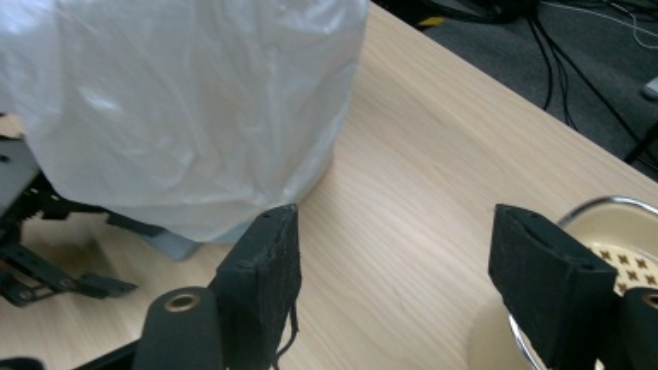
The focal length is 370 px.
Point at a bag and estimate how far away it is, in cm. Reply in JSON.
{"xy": [189, 103], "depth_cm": 18.7}
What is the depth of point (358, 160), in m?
0.407
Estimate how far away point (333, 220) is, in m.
0.367
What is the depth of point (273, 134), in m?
0.236
